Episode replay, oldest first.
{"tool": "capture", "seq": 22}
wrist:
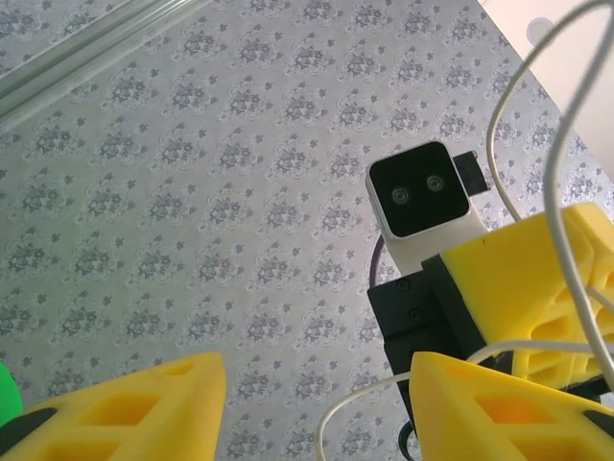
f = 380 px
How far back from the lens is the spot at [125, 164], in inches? Around 21.9 inches.
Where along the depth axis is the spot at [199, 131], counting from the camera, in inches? Around 22.7 inches.
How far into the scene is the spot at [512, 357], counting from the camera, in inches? Around 4.1 inches.
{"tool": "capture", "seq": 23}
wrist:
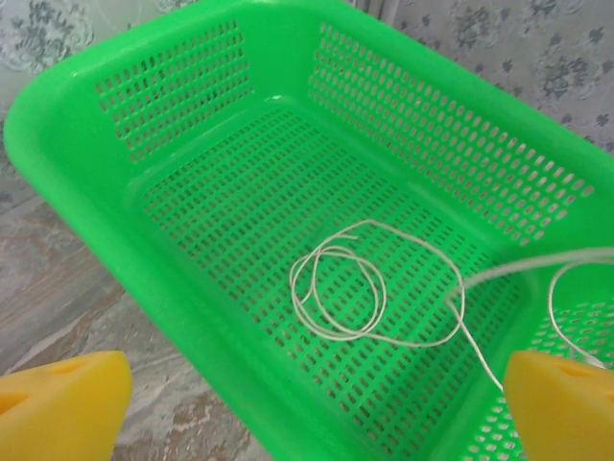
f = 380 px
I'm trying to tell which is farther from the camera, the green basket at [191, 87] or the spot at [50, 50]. The green basket at [191, 87].
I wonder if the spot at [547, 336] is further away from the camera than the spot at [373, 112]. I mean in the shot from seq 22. No.
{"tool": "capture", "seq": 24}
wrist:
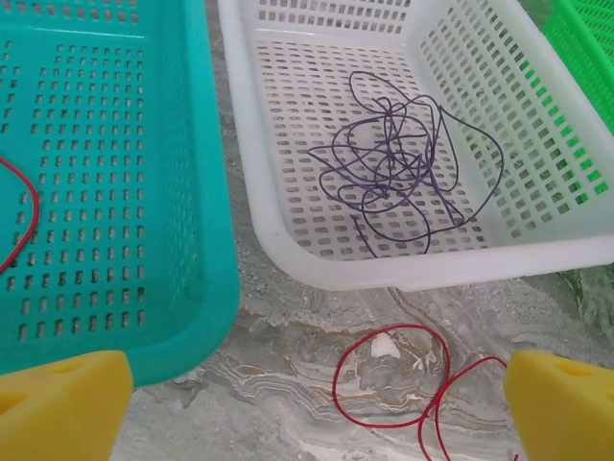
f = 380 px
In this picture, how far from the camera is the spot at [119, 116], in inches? Around 11.6 inches.
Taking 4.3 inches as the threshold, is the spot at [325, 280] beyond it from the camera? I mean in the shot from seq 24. Yes.
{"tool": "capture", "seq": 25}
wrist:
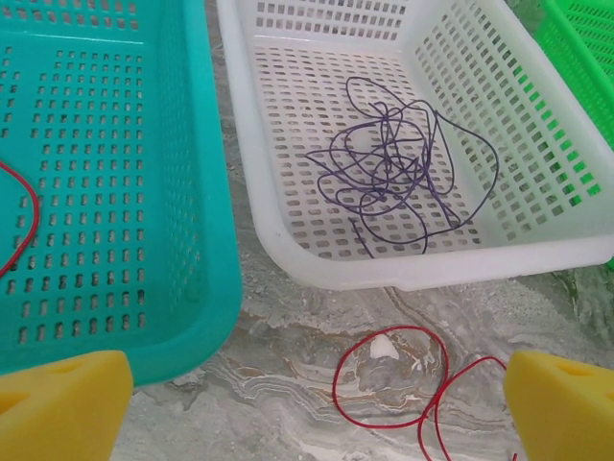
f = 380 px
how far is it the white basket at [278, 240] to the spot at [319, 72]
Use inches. Around 11.0 inches.
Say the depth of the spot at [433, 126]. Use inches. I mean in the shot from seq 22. Around 25.0 inches.
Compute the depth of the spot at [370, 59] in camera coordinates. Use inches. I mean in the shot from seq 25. Around 16.6 inches.
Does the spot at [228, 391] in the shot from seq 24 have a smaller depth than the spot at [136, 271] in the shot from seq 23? No.
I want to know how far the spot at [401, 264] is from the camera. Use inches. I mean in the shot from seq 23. Around 11.5 inches.
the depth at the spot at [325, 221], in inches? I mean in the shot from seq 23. Around 12.1 inches.
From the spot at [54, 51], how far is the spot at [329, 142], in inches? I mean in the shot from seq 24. Around 9.5 inches.
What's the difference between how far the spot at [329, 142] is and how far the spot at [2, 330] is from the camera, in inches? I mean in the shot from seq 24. Around 4.9 inches.
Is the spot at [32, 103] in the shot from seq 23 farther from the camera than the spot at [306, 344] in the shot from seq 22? No.
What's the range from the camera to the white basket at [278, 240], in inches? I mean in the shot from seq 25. Around 6.5 inches.
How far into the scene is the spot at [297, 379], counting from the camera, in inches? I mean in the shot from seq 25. Around 9.5 inches.
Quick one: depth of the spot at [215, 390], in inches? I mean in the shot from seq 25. Around 8.9 inches.
